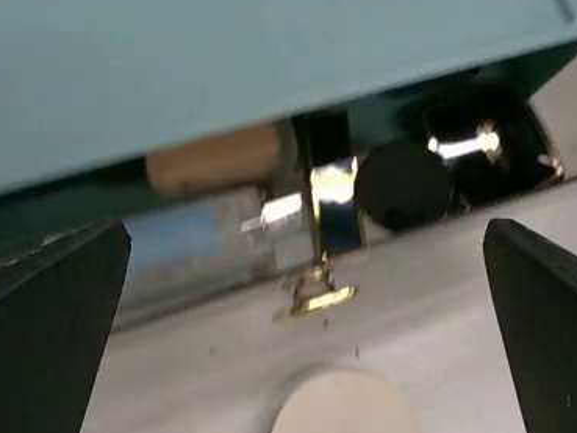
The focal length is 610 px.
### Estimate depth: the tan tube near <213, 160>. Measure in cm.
28.3 cm.

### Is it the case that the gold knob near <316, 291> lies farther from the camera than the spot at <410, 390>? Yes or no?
No.

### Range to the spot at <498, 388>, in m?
0.384 m.

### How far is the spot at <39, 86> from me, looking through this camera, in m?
0.239 m.

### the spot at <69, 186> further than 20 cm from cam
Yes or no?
Yes.

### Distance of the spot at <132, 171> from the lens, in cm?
30.7 cm.

